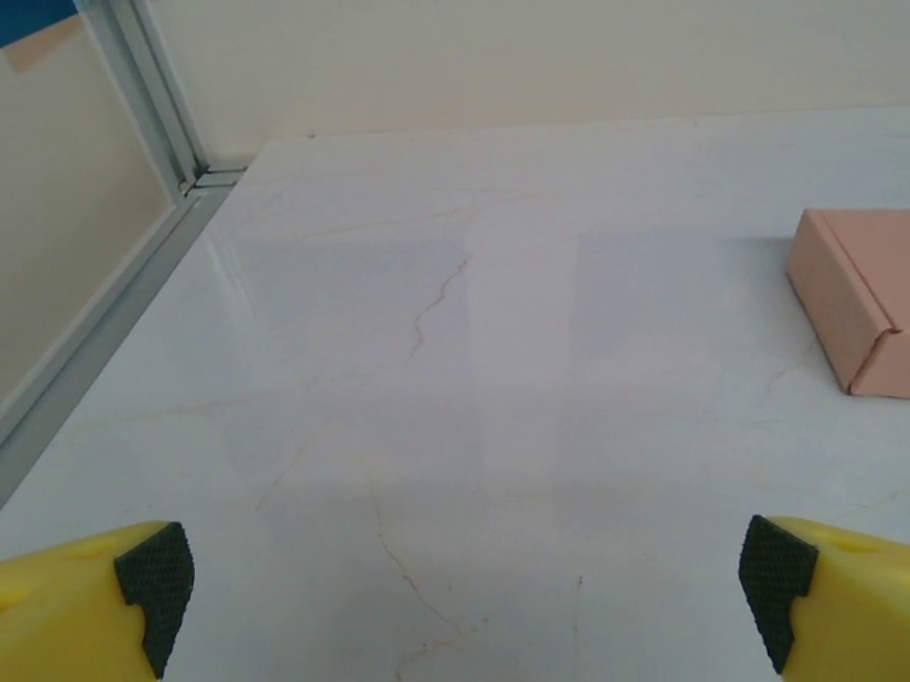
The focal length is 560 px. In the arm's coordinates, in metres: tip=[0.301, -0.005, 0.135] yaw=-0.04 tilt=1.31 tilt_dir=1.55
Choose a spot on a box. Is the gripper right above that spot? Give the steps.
Box: at (848, 266)
Where the gripper would land: below the image
Error right in the image ≈ 0.183 m
Error up in the image ≈ 0.179 m
Image right, in the arm's axes = (cos(yaw), sin(yaw)) = (cos(-0.04), sin(-0.04)) = (0.999, -0.040)
Image up, in the arm's axes = (-sin(yaw), cos(yaw)) = (0.040, 0.999)
Move = error right · image right + error up · image up = 0.183 · (0.999, -0.040) + 0.179 · (0.040, 0.999) = (0.190, 0.172) m
New position = tip + move = (0.301, -0.005) + (0.190, 0.172) = (0.491, 0.167) m
Length of the move = √(0.190² + 0.172²) = 0.256 m
Lined up (within 0.02 m)? 0.256 ≥ 0.02, so no
